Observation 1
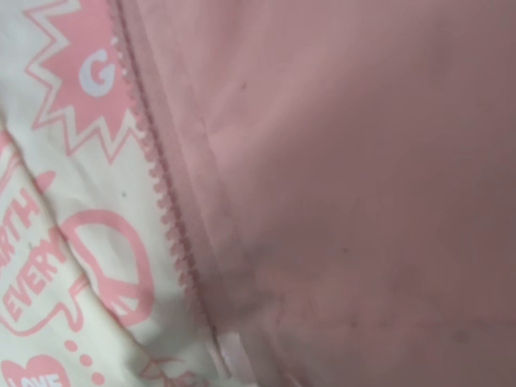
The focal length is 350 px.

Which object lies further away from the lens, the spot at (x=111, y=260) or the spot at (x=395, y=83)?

spot at (x=111, y=260)

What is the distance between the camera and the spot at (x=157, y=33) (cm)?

8.4

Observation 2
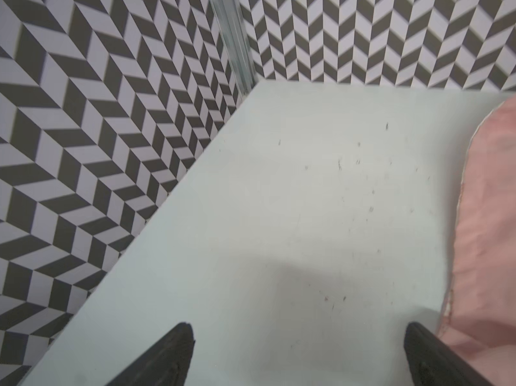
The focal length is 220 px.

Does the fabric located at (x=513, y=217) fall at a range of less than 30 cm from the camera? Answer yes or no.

yes

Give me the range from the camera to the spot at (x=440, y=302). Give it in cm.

15.2

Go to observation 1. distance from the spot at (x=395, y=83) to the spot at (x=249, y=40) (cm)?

3.0

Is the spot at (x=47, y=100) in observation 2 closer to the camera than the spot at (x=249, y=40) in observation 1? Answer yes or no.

no

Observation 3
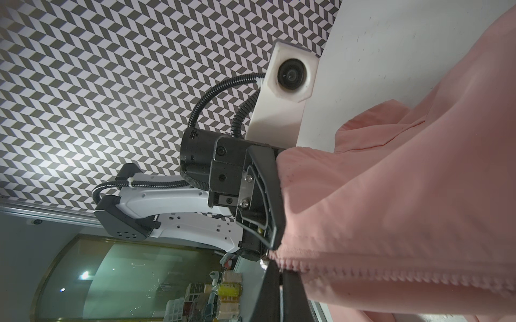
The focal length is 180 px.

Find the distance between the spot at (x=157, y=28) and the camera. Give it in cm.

52.3

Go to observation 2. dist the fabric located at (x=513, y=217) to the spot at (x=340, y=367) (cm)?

20.3

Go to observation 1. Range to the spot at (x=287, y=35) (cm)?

7.2

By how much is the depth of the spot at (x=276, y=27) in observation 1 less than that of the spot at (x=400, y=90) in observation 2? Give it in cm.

30.5

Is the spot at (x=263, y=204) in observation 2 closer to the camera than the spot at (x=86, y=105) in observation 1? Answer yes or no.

no

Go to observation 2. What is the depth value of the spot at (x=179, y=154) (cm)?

41.0

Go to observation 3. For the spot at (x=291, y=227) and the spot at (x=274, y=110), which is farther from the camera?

spot at (x=274, y=110)

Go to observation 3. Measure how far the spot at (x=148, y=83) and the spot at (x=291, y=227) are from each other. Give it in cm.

68.0

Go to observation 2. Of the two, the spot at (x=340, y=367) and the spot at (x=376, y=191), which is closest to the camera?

spot at (x=340, y=367)

